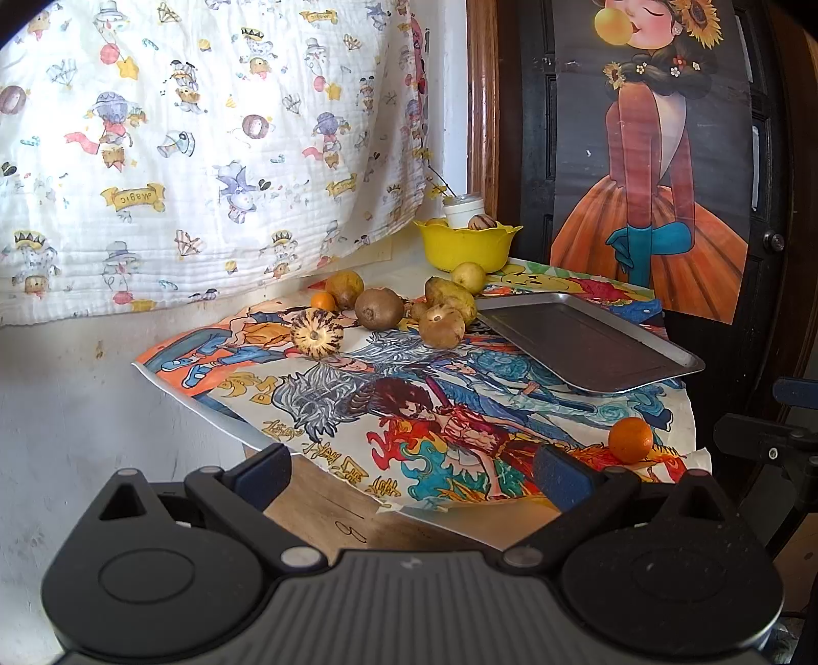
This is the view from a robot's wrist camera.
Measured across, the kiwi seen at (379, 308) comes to 0.057 m.
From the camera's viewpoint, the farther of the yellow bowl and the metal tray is the yellow bowl.
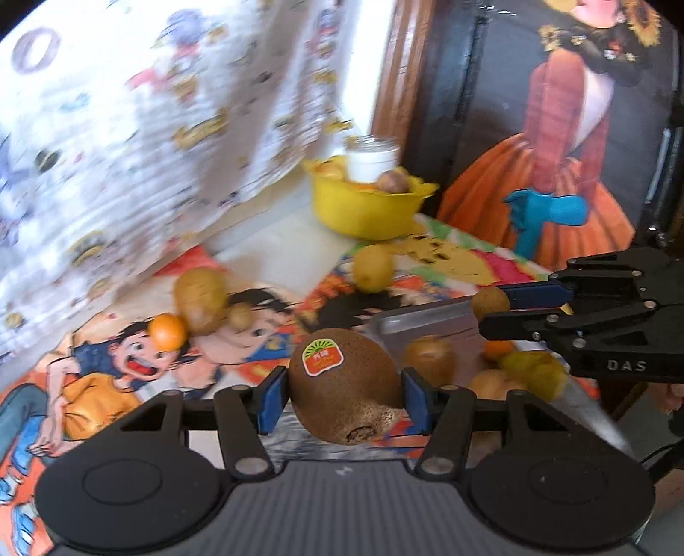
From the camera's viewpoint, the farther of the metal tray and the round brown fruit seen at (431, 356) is the metal tray.
